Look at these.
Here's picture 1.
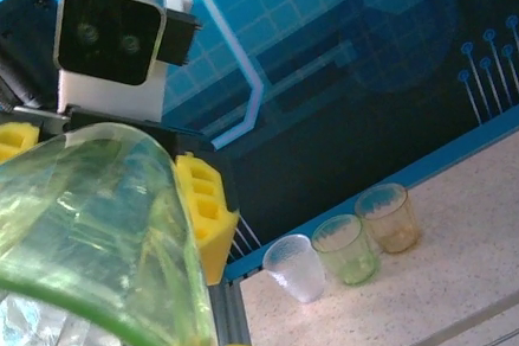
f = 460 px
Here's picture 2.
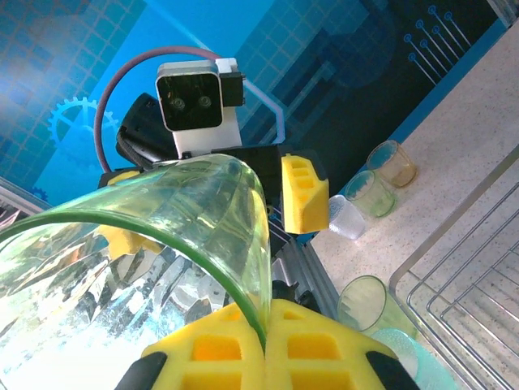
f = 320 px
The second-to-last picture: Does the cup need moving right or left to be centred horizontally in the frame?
left
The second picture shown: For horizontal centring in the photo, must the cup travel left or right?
left
